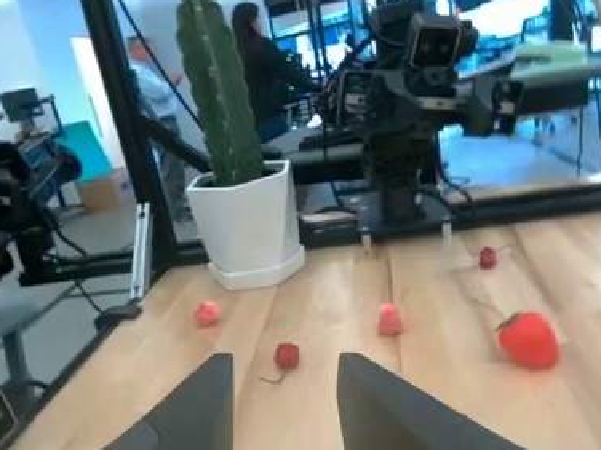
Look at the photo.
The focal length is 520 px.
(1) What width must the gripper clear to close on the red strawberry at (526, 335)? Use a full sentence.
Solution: The width across the red strawberry at (526, 335) works out to 3.7 centimetres.
